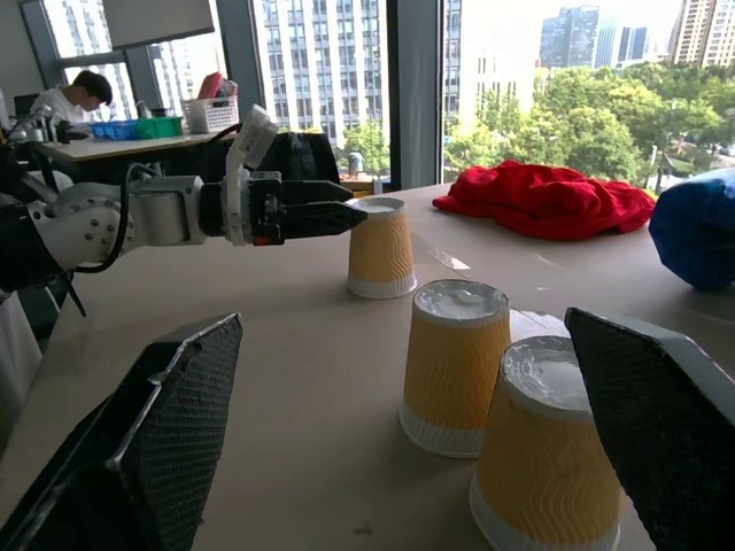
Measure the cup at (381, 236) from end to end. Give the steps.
Physical size ~ 9.6 cm
Edges: (381, 198), (381, 297)
Size in pixels = 297 - 198 = 99 px
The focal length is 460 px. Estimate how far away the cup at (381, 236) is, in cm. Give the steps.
Distance = focal length * physical size / size in pixels = 460 * 9.6 / 99 = 44.6 cm
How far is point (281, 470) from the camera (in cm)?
26.1
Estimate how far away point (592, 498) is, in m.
0.184
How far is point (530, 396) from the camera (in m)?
0.183
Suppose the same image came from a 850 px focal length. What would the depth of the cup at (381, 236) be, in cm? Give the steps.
Distance = focal length * physical size / size in pixels = 850 * 9.6 / 99 = 82.4 cm
